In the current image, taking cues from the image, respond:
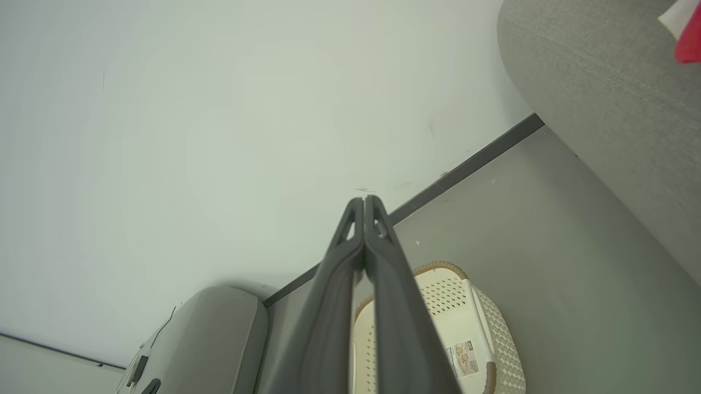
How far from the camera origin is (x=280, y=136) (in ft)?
1.39

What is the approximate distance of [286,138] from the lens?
1.390 ft

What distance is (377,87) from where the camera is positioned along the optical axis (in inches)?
15.10

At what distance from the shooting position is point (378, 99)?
39.3 centimetres

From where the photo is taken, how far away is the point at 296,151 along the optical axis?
435 mm

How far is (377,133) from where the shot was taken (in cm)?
42.2

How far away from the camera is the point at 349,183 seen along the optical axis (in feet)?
1.53
